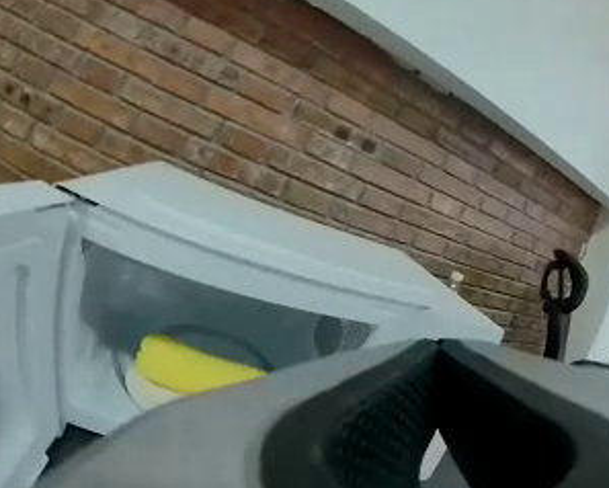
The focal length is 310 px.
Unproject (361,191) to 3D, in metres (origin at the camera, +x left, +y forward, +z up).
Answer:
(-0.137, 0.761, 0.129)

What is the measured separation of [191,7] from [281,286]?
2.232ft

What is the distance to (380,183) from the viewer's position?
760 mm

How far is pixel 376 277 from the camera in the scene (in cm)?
32.2

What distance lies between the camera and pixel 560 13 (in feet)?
1.692

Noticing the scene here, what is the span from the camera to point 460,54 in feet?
1.820

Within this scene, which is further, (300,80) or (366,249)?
(300,80)

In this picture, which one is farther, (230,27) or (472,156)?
(472,156)

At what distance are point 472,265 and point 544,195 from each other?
0.378 meters

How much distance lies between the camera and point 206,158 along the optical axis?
711 millimetres

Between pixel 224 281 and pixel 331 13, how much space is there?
623 millimetres

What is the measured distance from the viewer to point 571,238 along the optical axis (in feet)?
2.960

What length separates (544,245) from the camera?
88.9cm

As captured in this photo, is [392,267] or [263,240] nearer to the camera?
[263,240]

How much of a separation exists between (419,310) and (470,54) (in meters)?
0.618

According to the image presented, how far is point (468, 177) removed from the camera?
2.545 ft

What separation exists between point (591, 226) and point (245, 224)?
4.393ft

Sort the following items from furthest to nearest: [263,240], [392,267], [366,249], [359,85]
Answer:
[359,85] → [366,249] → [392,267] → [263,240]

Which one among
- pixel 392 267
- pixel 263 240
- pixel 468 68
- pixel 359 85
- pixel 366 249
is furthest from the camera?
pixel 359 85

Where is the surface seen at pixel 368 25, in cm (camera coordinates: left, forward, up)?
(-10.1, 56.4, 46.5)

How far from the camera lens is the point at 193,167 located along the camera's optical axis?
71.6cm

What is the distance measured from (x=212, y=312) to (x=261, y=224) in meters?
0.215

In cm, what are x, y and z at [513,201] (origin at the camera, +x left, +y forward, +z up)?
(-65.1, 82.0, 12.3)
